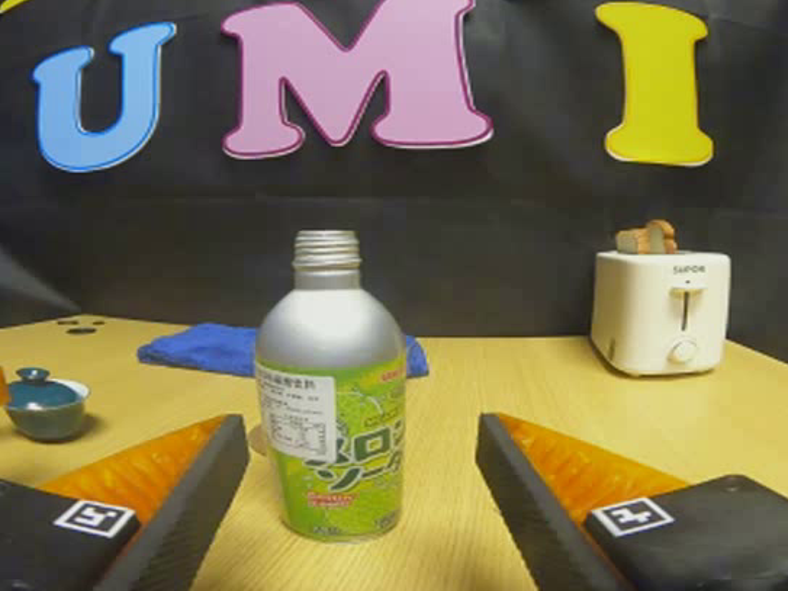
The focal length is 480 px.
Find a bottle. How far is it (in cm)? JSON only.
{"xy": [331, 341], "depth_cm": 17.9}
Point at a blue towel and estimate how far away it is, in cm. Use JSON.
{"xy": [189, 353], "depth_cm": 51.9}
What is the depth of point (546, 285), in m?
0.584
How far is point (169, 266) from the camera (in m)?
0.727
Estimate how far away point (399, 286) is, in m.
0.636
